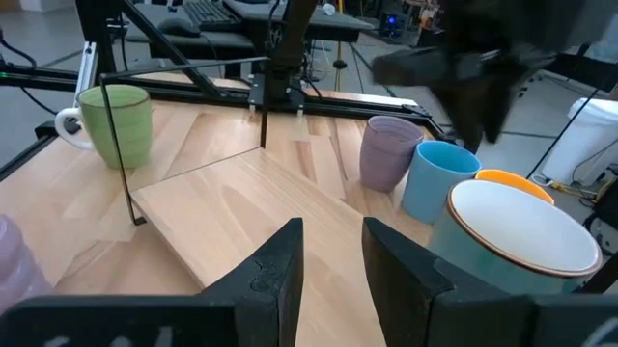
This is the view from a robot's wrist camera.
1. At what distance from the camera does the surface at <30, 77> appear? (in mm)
663 millimeters
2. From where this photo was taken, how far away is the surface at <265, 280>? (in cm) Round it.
6 centimeters
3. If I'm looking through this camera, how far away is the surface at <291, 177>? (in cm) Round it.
43 centimeters
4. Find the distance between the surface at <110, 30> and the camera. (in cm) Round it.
62 centimeters
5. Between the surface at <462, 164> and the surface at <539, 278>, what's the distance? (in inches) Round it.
11 inches
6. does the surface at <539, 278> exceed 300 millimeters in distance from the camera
no
